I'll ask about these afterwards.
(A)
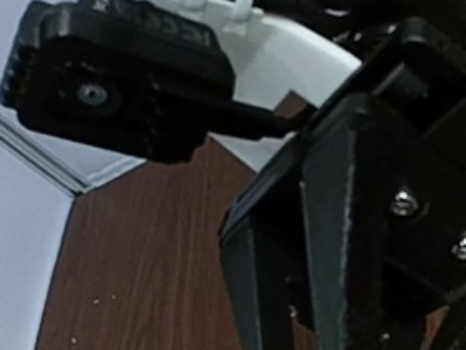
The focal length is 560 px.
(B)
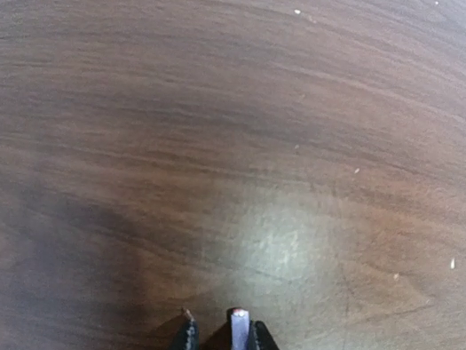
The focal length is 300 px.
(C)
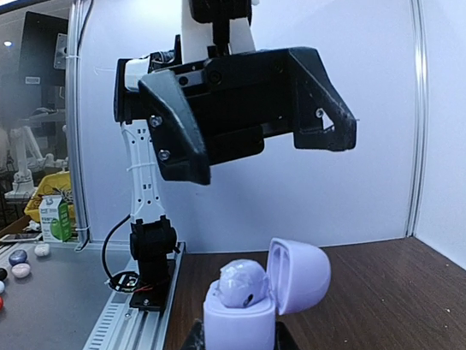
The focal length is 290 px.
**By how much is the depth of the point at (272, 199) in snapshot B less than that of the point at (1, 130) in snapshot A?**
736 mm

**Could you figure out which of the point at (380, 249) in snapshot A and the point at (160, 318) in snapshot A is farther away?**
the point at (160, 318) in snapshot A

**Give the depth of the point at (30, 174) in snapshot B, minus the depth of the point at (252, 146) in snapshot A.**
-70 mm

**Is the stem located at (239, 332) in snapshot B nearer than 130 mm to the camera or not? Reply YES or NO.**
YES

